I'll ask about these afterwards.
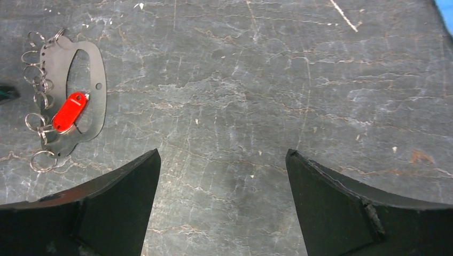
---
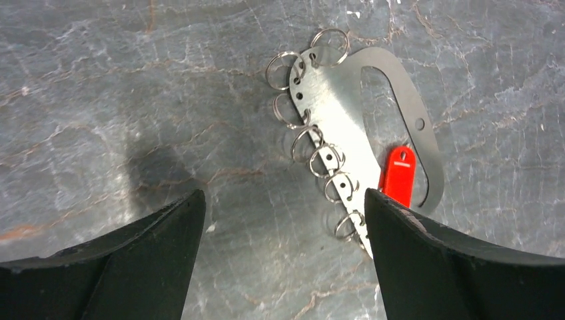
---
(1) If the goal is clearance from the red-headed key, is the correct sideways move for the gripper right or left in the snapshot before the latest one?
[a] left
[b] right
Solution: [b] right
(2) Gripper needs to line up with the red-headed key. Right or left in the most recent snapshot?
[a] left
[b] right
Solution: [b] right
